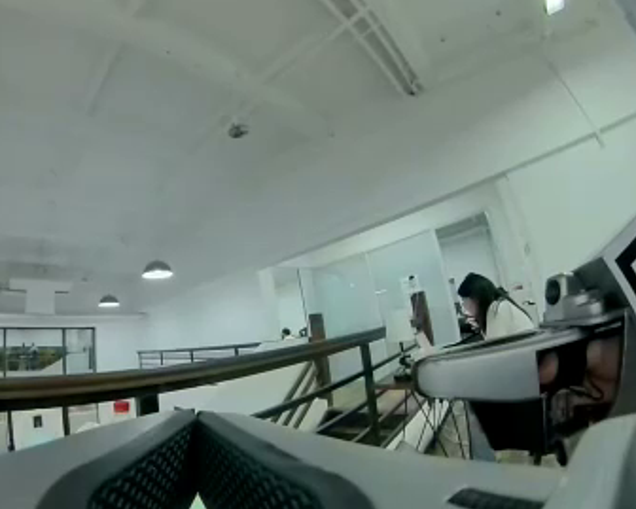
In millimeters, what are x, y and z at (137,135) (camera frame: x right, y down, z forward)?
(-2048, -1503, 2814)

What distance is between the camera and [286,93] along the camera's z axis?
9.991 ft

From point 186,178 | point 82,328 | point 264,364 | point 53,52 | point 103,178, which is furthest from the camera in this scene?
point 82,328

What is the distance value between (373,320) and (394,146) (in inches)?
119.46

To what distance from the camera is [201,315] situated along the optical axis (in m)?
5.277

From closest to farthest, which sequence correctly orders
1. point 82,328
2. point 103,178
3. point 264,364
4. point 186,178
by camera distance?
1. point 264,364
2. point 103,178
3. point 186,178
4. point 82,328

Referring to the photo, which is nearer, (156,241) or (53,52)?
(53,52)

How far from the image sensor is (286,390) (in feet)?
10.361

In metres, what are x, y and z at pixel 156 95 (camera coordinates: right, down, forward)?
(-1.550, -1.725, 2.442)

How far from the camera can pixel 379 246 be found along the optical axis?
5339mm

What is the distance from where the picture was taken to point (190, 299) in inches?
214.79

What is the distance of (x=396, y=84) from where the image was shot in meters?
3.030

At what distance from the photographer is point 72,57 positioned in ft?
5.319

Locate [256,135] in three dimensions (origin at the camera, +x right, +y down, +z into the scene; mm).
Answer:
(-722, -1567, 3563)

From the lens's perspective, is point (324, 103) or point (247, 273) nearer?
point (324, 103)

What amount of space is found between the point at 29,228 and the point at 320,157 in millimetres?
5078

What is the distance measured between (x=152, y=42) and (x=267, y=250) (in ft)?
10.051

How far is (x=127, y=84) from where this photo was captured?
2161mm

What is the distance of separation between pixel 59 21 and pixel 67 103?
3.299 ft

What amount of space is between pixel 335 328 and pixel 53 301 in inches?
230.42

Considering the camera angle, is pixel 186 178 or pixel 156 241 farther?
pixel 156 241

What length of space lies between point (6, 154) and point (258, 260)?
3.840m

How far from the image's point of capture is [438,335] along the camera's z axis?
15.567 feet
